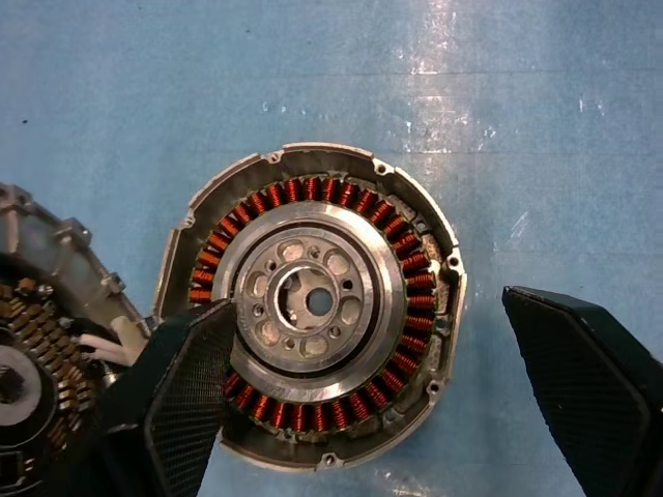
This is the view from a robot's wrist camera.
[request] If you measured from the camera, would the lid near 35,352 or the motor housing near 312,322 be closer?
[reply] the lid
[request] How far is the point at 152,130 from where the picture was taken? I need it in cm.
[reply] 17.0 cm
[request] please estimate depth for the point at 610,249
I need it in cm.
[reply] 13.4 cm
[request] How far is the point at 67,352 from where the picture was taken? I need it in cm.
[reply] 9.5 cm
